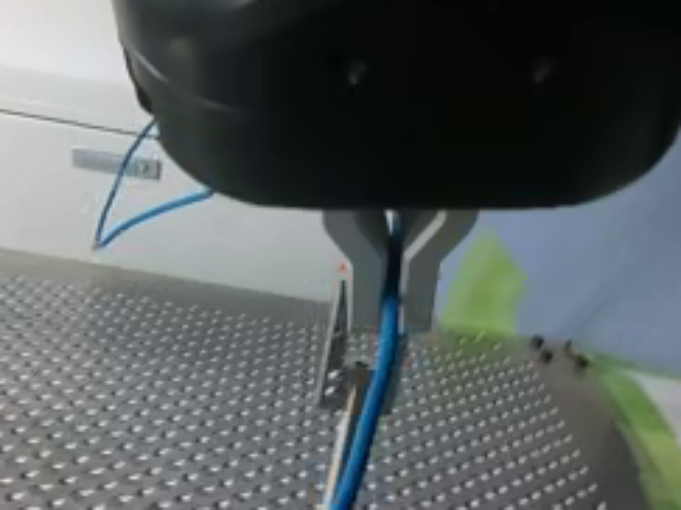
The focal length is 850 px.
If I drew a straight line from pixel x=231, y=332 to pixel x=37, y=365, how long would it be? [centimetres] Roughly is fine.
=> 16 cm.
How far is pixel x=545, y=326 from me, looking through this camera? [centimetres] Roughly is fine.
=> 94 cm.
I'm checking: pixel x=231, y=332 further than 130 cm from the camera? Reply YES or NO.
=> NO.
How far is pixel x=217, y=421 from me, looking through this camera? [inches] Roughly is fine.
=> 21 in.
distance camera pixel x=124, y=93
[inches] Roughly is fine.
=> 52 in.
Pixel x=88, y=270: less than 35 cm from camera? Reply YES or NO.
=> NO.
